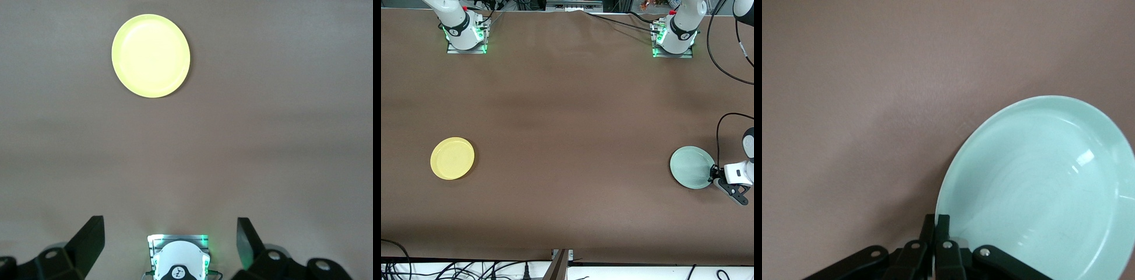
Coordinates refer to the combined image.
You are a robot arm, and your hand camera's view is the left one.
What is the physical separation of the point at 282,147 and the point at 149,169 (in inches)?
14.59

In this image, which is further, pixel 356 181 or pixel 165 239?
pixel 165 239

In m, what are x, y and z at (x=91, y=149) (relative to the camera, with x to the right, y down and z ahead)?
(-0.269, 0.024, 0.629)

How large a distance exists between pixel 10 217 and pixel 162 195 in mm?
509

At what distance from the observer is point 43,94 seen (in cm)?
58.2

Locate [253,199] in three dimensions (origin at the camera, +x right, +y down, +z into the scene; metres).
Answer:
(0.192, 0.173, 0.663)

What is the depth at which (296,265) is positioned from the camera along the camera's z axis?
105 mm

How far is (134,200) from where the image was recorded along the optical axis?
0.680 meters

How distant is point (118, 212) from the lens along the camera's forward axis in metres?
0.698

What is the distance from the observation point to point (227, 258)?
2.441 feet

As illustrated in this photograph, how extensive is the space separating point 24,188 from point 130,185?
13.04 inches

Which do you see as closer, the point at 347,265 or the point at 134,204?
the point at 134,204

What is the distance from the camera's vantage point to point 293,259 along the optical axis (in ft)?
2.404

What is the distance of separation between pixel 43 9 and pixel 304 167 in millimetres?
763

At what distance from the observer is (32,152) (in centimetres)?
64.0

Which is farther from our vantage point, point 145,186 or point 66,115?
point 145,186

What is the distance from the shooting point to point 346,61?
0.525 metres
